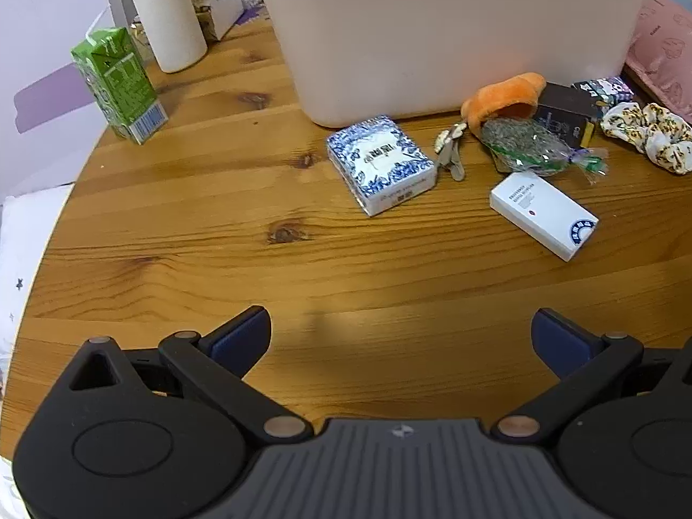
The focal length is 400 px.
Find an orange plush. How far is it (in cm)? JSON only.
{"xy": [504, 99], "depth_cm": 24.0}
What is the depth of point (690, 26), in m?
0.270
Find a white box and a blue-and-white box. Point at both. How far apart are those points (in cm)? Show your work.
White box: pixel (544, 214), depth ≈ 21.7 cm
Blue-and-white box: pixel (381, 163), depth ≈ 23.8 cm
Difference across the image ≈ 9.8 cm
Depth difference = 23.8 - 21.7 = 2.1 cm
Total distance = sqrt(difference across the image^2 + depth difference^2) = sqrt(9.8^2 + 2.1^2) = 10.0 cm
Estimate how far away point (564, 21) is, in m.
0.237
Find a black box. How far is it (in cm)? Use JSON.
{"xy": [568, 115], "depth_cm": 25.2}
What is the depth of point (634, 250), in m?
0.215
